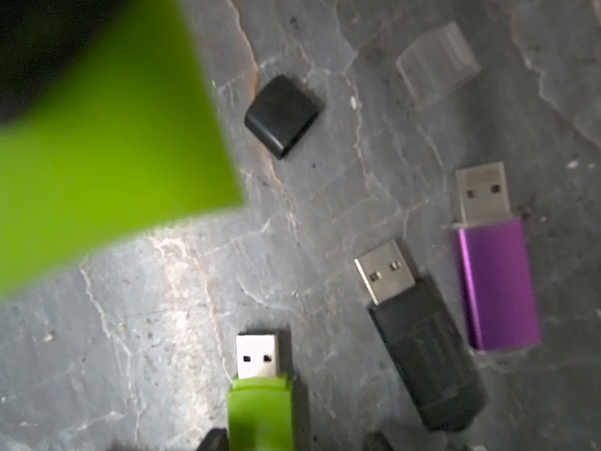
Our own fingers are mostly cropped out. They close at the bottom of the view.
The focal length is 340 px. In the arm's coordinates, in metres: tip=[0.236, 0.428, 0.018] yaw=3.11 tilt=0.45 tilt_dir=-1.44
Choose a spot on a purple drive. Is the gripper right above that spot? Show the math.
Purple drive: pixel (497, 283)
Going straight down, the gripper lands at: (301, 446)
Gap right in the image ≈ 0.052 m
Gap up in the image ≈ 0.044 m
Image right, in the arm's axes = (cos(yaw), sin(yaw)) = (cos(3.11), sin(3.11)) = (-1.000, 0.032)
Image up, in the arm's axes = (-sin(yaw), cos(yaw)) = (-0.032, -1.000)
Move = gap right × image right + gap up × image up = 0.052 × (-1.000, 0.032) + 0.044 × (-0.032, -1.000) = (-0.053, -0.042) m
Goal = tip + move = (0.236, 0.428) + (-0.053, -0.042) = (0.183, 0.386) m
Length of the move = √((-0.053)² + (-0.042)²) = 0.068 m
Lined up (within 0.02 m)? 0.068 ≥ 0.02, so no
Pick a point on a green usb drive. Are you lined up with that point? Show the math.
Green usb drive: pixel (262, 447)
Going straight down, the gripper lands at: (301, 446)
Gap right in the image ≈ -0.010 m
Gap up in the image ≈ 0.001 m
Image right, in the arm's axes = (cos(yaw), sin(yaw)) = (cos(3.11), sin(3.11)) = (-1.000, 0.032)
Image up, in the arm's axes = (-sin(yaw), cos(yaw)) = (-0.032, -1.000)
Move = gap right × image right + gap up × image up = -0.010 × (-1.000, 0.032) + 0.001 × (-0.032, -1.000) = (0.010, -0.001) m
Goal = tip + move = (0.236, 0.428) + (0.010, -0.001) = (0.246, 0.427) m
Length of the move = √(0.010² + (-0.001)²) = 0.010 m
Lined up (within 0.02 m)? 0.010 < 0.02, so yes
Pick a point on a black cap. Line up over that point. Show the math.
Black cap: pixel (282, 115)
Going straight down, the gripper lands at: (301, 446)
Gap right in the image ≈ -0.006 m
Gap up in the image ≈ 0.086 m
Image right, in the arm's axes = (cos(yaw), sin(yaw)) = (cos(3.11), sin(3.11)) = (-1.000, 0.032)
Image up, in the arm's axes = (-sin(yaw), cos(yaw)) = (-0.032, -1.000)
Move = gap right × image right + gap up × image up = -0.006 × (-1.000, 0.032) + 0.086 × (-0.032, -1.000) = (0.003, -0.086) m
Goal = tip + move = (0.236, 0.428) + (0.003, -0.086) = (0.239, 0.342) m
Length of the move = √(0.003² + (-0.086)²) = 0.086 m
Lined up before moving (within 0.02 m)? 0.086 ≥ 0.02, so no
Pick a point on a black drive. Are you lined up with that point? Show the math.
Black drive: pixel (420, 336)
Going straight down, the gripper lands at: (301, 446)
Gap right in the image ≈ 0.032 m
Gap up in the image ≈ 0.030 m
Image right, in the arm's axes = (cos(yaw), sin(yaw)) = (cos(3.11), sin(3.11)) = (-1.000, 0.032)
Image up, in the arm's axes = (-sin(yaw), cos(yaw)) = (-0.032, -1.000)
Move = gap right × image right + gap up × image up = 0.032 × (-1.000, 0.032) + 0.030 × (-0.032, -1.000) = (-0.033, -0.029) m
Goal = tip + move = (0.236, 0.428) + (-0.033, -0.029) = (0.203, 0.399) m
Length of the move = √((-0.033)² + (-0.029)²) = 0.044 m
Lined up (within 0.02 m)? 0.044 ≥ 0.02, so no
